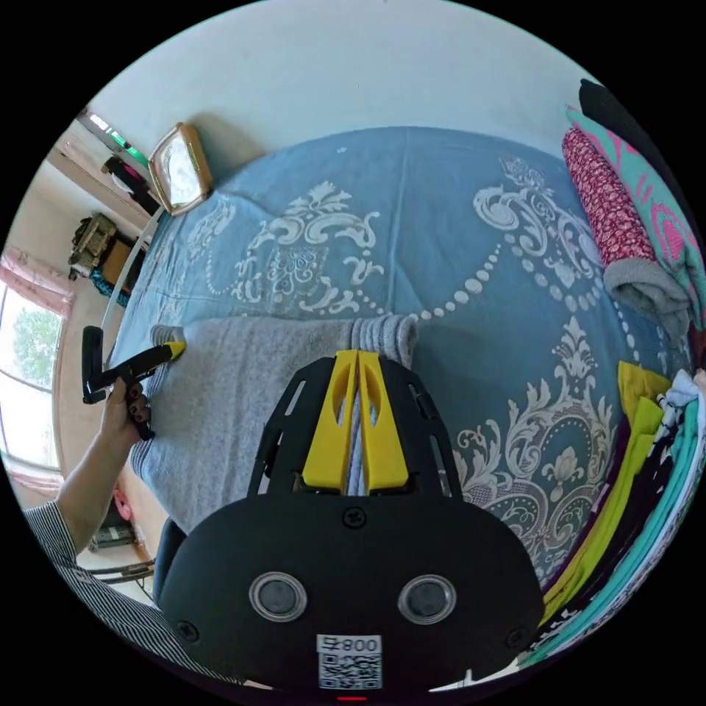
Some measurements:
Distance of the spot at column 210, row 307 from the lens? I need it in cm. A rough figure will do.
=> 38 centimetres
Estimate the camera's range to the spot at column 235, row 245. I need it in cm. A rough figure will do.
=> 40 centimetres
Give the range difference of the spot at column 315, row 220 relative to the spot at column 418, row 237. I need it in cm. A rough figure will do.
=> 7 centimetres
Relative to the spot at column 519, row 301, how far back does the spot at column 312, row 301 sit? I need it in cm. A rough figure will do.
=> 9 centimetres
